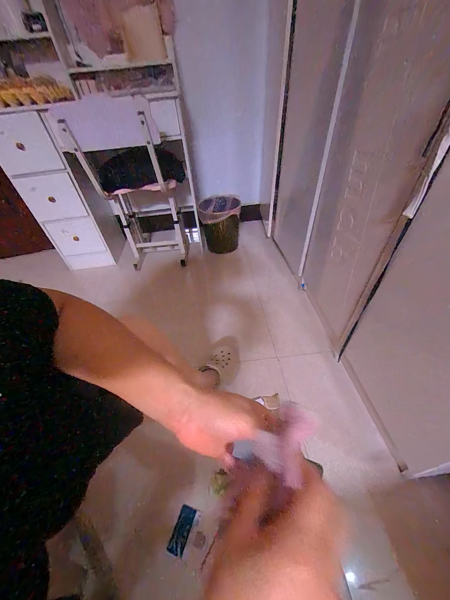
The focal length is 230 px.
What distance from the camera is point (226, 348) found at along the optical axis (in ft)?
2.553

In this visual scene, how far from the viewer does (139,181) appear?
1044 mm

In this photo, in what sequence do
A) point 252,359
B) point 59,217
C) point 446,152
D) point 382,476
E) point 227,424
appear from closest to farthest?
point 227,424 → point 446,152 → point 382,476 → point 252,359 → point 59,217

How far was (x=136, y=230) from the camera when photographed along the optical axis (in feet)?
4.690

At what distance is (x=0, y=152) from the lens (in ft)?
3.197

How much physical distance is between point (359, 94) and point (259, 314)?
0.701 metres

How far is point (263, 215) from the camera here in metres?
1.601

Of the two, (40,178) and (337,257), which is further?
(40,178)

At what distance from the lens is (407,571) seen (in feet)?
1.463

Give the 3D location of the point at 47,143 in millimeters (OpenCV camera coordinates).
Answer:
(-682, -593, 920)

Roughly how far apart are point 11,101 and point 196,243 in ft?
3.343

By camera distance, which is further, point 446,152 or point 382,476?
point 382,476

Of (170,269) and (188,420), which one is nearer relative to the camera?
(188,420)

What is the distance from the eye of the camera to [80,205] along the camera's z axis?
1.180 metres

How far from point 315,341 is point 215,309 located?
0.460 metres

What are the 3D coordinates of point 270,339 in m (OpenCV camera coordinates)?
(0.177, 0.157, 0.866)

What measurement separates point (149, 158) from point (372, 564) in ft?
4.495

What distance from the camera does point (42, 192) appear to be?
1.073 metres

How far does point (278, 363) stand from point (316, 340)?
0.171m

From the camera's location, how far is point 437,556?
440mm

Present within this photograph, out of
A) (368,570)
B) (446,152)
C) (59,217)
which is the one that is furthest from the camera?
(59,217)

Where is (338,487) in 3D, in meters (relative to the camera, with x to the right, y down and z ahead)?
(0.311, 0.515, 0.596)

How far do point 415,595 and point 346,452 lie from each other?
0.261m
